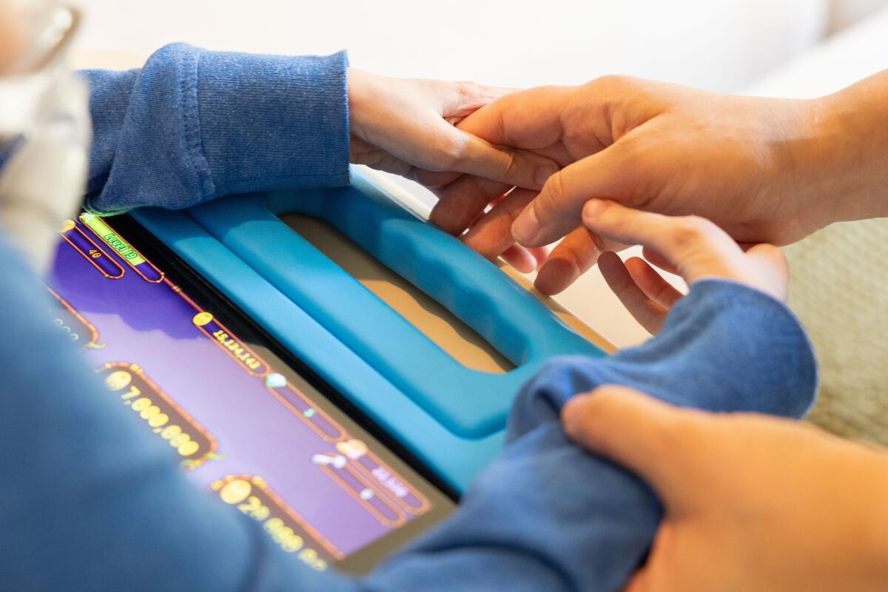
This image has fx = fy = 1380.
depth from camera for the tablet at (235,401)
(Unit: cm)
48.9

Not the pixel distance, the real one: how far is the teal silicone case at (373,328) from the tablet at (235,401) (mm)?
63

